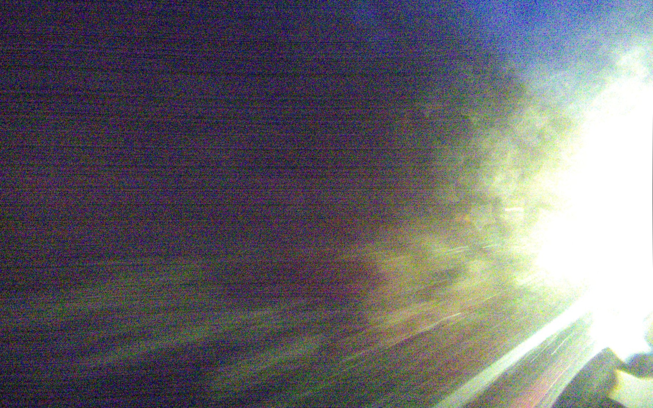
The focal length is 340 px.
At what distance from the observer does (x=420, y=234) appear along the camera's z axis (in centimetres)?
653

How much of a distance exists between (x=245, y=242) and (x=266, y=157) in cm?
309

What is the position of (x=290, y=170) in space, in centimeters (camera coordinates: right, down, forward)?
(-73, -64, 775)

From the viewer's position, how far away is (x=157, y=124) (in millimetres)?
7347

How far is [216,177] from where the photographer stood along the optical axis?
20.0ft

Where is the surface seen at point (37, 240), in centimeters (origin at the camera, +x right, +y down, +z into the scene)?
(-294, 41, 349)

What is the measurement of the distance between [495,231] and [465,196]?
4.57ft

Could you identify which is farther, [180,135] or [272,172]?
[180,135]

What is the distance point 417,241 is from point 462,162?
8.17 metres

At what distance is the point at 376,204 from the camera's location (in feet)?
24.2

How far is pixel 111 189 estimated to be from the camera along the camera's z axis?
4.62 metres

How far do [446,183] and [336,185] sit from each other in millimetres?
4376

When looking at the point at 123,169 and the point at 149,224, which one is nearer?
the point at 149,224

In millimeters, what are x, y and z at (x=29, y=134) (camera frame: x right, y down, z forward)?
(-4341, -928, 4998)

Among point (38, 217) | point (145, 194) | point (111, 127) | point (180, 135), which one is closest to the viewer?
point (38, 217)

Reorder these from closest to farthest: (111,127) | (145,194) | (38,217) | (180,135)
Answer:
1. (38,217)
2. (145,194)
3. (111,127)
4. (180,135)

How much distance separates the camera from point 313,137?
9.17 metres

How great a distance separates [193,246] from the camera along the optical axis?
4.17m

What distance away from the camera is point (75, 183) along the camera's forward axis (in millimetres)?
4584

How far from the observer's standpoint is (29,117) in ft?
17.9

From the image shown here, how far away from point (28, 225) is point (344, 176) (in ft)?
20.3

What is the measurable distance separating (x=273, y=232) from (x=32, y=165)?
11.1ft

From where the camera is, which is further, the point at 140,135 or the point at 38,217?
the point at 140,135
